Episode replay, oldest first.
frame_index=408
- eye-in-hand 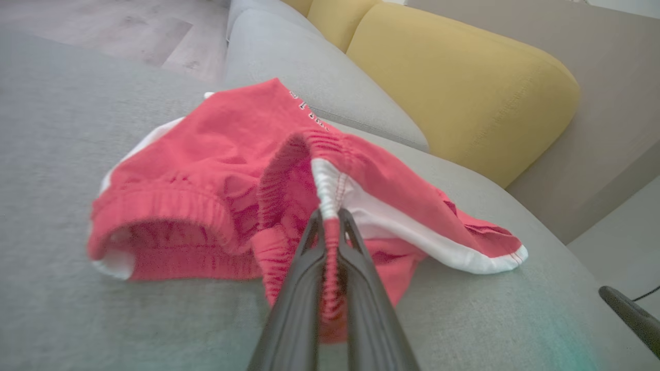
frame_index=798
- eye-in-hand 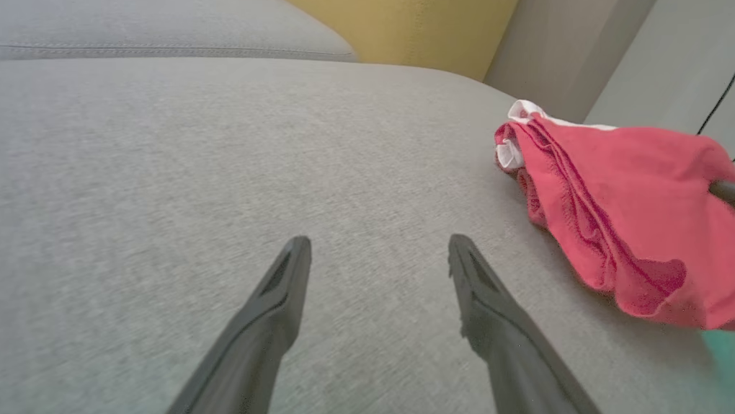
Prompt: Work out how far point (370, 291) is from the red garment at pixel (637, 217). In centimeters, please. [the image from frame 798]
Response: 15.7 cm

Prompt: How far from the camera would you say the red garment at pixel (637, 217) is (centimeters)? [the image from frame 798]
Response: 18.7 cm

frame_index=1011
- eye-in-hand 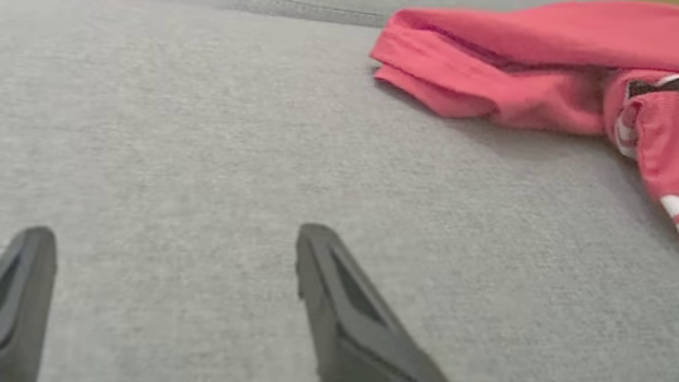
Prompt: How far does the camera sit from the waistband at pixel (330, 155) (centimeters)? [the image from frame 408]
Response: 11.0 cm

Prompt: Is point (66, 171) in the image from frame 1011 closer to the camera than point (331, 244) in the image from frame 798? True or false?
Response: false

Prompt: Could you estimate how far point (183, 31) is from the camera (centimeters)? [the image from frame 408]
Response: 157.8 cm

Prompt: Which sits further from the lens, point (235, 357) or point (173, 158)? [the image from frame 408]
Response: point (173, 158)

